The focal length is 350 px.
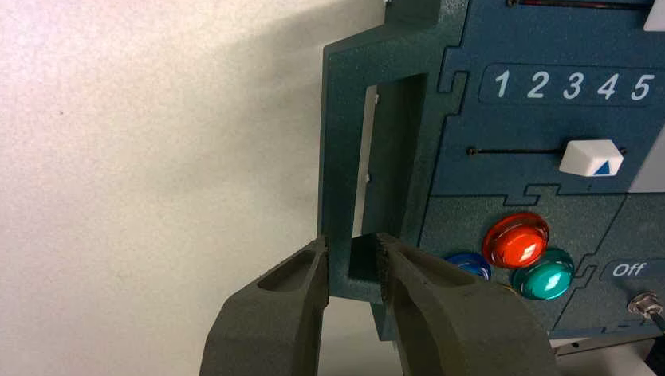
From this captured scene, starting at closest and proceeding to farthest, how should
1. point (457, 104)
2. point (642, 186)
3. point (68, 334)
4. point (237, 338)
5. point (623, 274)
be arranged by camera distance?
point (237, 338)
point (457, 104)
point (642, 186)
point (623, 274)
point (68, 334)

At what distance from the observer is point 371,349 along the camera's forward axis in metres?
0.356

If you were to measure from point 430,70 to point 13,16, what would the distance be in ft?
0.705

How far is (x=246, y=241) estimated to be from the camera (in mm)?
267

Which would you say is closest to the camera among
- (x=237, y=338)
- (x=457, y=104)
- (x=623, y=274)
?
(x=237, y=338)

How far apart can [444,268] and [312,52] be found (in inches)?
6.02

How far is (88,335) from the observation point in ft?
0.986

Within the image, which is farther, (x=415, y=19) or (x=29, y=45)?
(x=29, y=45)

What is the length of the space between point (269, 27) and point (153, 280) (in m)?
0.215

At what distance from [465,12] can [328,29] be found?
0.322 feet

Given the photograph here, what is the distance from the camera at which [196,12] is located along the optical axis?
18.7 cm

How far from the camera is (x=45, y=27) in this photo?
7.18 inches

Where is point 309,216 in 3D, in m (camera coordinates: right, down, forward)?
(-0.017, 0.021, 0.262)

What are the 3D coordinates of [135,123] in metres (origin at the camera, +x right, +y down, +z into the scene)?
(-0.122, -0.040, 0.212)

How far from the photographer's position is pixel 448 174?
150 mm

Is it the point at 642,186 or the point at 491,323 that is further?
the point at 642,186

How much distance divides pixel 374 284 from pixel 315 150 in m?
0.100

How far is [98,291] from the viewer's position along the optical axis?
0.276 metres

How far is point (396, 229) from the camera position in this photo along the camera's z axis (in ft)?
0.558

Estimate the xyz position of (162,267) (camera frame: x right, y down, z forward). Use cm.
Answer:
(-13.5, 6.3, 27.1)

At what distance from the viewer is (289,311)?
0.079m

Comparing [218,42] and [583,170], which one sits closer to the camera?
[583,170]

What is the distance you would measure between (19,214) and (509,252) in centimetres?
31.0
